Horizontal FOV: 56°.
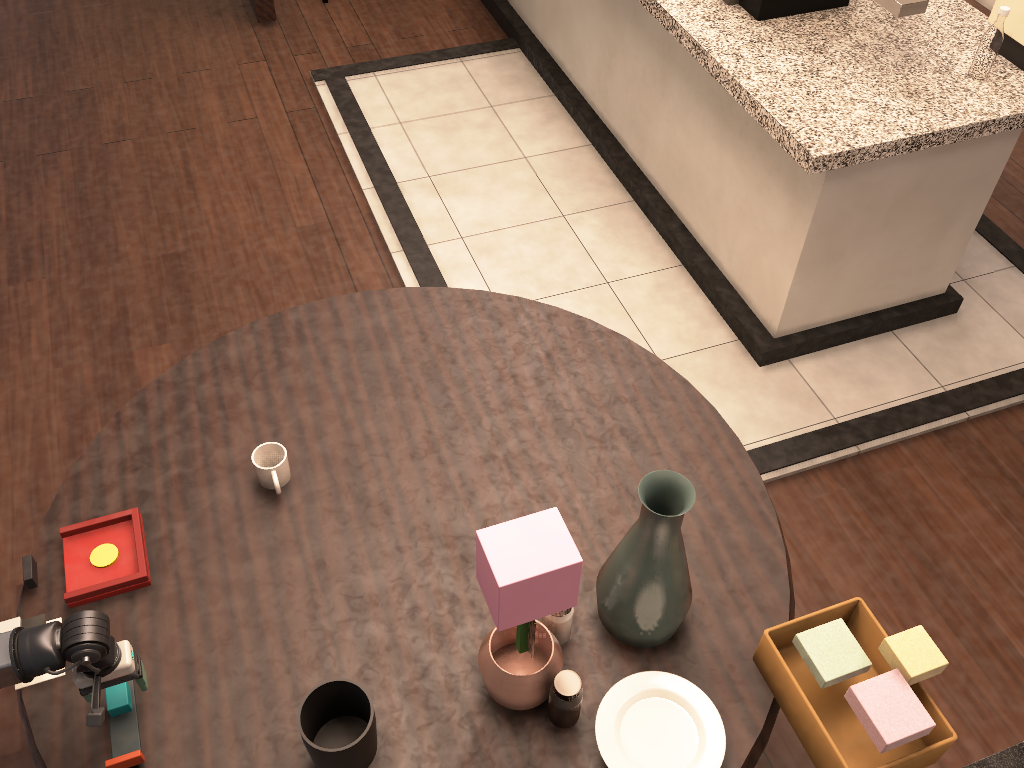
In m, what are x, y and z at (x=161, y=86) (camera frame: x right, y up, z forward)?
(-1.722, 1.461, 4.692)

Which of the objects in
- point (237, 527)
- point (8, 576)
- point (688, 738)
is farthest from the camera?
point (8, 576)

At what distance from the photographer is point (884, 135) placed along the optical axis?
9.045 ft

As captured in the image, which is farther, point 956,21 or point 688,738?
point 956,21

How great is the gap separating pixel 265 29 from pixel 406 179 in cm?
161.2

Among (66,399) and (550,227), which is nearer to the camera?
(66,399)

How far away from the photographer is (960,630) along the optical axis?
2.775 m

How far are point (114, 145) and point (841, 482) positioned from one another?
3.432 m

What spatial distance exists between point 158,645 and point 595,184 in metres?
2.892

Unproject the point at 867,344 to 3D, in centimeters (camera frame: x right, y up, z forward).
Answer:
(131.6, 14.6, 353.7)

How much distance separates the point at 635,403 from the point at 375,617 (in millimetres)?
821

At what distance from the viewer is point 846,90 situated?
2.922 meters

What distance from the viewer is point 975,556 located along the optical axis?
9.674ft

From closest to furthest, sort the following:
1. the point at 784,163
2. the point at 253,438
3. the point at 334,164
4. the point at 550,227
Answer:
the point at 253,438 < the point at 784,163 < the point at 550,227 < the point at 334,164

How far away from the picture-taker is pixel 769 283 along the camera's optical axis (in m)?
3.376

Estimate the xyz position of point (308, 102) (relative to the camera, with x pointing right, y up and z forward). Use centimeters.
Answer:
(-98.5, 136.2, 462.3)

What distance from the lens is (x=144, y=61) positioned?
4850 millimetres

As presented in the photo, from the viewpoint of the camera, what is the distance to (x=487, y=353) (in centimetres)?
243.2

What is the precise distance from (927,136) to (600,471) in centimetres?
149.0

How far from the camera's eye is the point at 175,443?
2.212 metres

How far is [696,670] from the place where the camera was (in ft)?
6.100

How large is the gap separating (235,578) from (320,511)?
228 mm

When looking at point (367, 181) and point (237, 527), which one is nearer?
point (237, 527)
